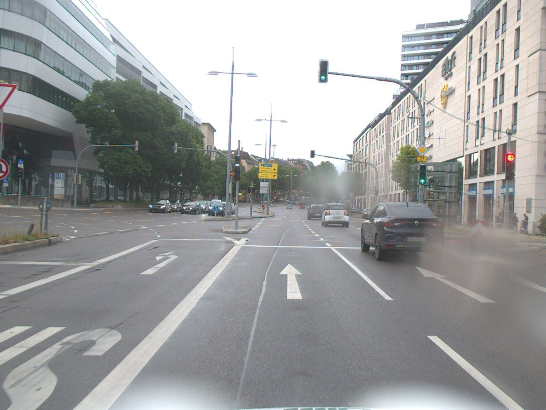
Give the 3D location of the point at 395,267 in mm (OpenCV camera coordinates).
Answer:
(3030, 1468, 13625)

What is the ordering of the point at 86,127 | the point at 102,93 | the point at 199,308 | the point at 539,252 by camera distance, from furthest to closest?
1. the point at 102,93
2. the point at 86,127
3. the point at 539,252
4. the point at 199,308

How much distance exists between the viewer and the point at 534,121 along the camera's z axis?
44751 mm

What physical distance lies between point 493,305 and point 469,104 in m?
59.0

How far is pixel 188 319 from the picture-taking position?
7586 mm

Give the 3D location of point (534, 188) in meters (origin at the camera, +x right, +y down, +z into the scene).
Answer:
(21.31, -1.28, 44.36)

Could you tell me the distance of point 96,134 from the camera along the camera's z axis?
68905 mm

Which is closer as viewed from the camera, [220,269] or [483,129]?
[220,269]

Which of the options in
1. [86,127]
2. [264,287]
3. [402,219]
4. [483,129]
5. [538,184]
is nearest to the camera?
[264,287]

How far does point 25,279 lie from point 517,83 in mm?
48150

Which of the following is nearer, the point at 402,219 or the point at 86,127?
the point at 402,219

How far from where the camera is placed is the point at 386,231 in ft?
47.1

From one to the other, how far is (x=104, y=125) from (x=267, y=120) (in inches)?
841

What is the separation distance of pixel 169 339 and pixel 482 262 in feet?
35.6

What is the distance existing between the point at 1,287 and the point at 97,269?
2.67m

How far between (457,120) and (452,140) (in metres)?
3.06

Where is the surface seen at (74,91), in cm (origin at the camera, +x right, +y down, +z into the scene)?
(-2493, -1359, 7096)

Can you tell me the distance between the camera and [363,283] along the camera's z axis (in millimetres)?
10878

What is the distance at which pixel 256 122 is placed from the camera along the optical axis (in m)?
76.4

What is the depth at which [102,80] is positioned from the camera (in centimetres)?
8055

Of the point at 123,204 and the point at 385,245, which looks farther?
the point at 123,204

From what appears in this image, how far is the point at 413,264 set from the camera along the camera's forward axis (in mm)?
14376

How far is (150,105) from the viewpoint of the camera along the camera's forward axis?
231 ft
